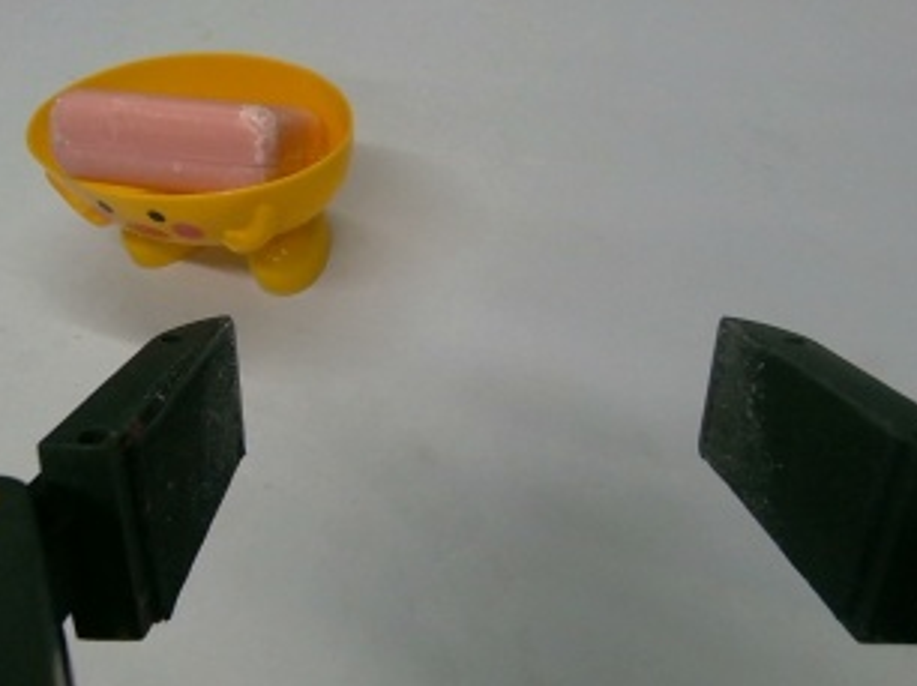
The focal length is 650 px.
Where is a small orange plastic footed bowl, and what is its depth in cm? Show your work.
Location: (292, 259)
Edges: (162, 264), (208, 54)
Span in pixels = √((208 - 162)² + (264 - 54)²) = 215 px
Physical span ≈ 8.3 cm
Distance from the camera = focal length × physical span / span in pixels = 650 × 8.3 / 215 = 25.1 cm
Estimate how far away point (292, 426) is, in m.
0.21
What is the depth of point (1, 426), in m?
0.23
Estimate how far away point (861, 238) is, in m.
0.22
